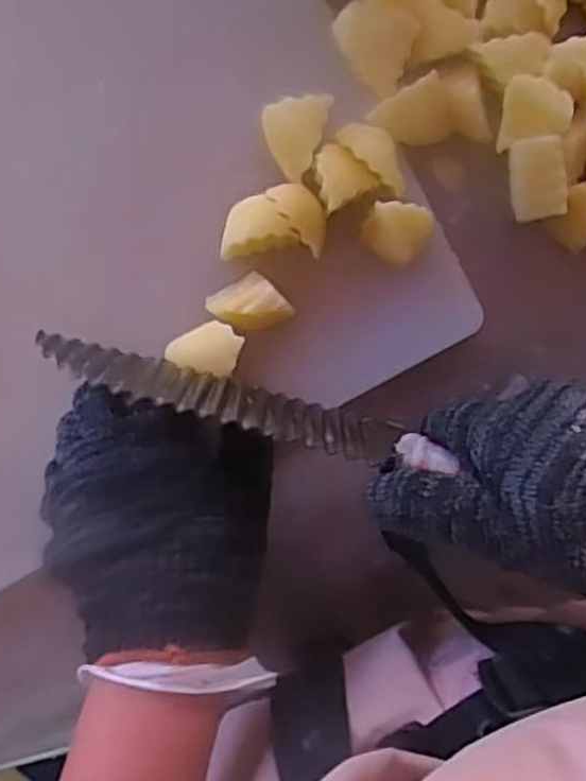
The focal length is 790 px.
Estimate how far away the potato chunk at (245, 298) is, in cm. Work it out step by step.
Opposite edges: (217, 320), (275, 287)
True span ≈ 2.9 cm
Span in pixels = √((275 − 217)² + (320 − 287)²) = 67 px
Depth = focal length × true span ÷ span in pixels = 790 × 2.9 ÷ 67 = 34.2 cm
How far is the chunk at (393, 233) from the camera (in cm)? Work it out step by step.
Opposite edges: (361, 231), (435, 231)
True span ≈ 3.3 cm
Span in pixels = 435 − 361 = 74 px
Depth = focal length × true span ÷ span in pixels = 790 × 3.3 ÷ 74 = 35.2 cm
